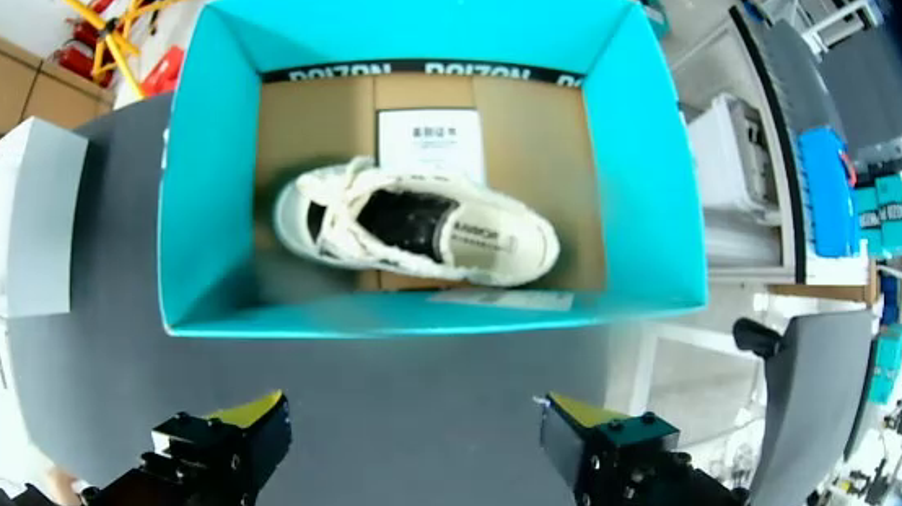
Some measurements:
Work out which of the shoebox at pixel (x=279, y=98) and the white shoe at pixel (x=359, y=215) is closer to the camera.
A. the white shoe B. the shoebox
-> A
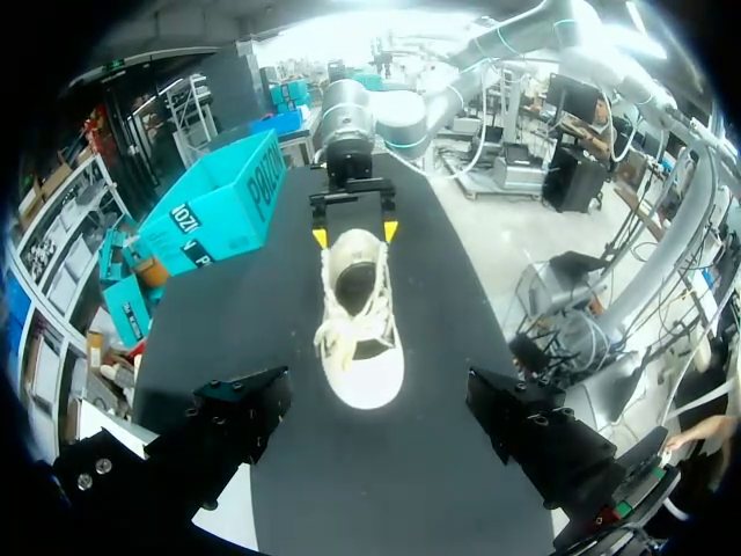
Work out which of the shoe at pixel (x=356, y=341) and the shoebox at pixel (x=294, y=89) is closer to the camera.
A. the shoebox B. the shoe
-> B
